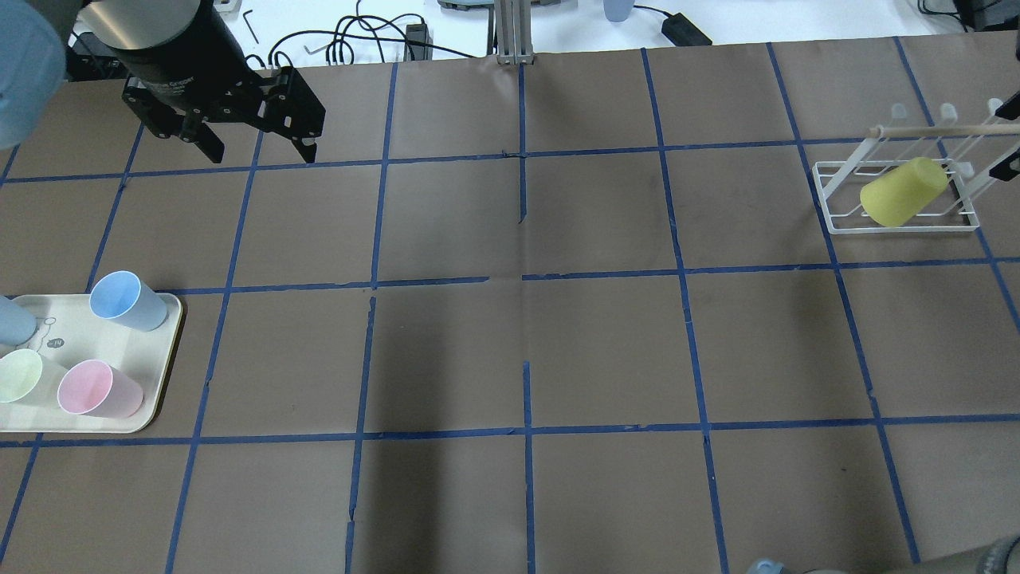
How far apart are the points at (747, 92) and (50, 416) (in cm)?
125.2
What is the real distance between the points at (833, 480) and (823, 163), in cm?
51.3
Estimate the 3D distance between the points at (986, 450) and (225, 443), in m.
1.049
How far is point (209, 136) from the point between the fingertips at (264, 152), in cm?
4.8
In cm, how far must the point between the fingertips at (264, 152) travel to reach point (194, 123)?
7.5
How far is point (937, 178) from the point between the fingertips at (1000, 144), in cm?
12.1
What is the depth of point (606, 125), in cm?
99.7
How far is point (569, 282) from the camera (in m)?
0.874
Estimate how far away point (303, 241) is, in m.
0.937
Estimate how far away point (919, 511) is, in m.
0.717
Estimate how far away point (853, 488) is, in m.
0.735
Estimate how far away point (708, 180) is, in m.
0.941
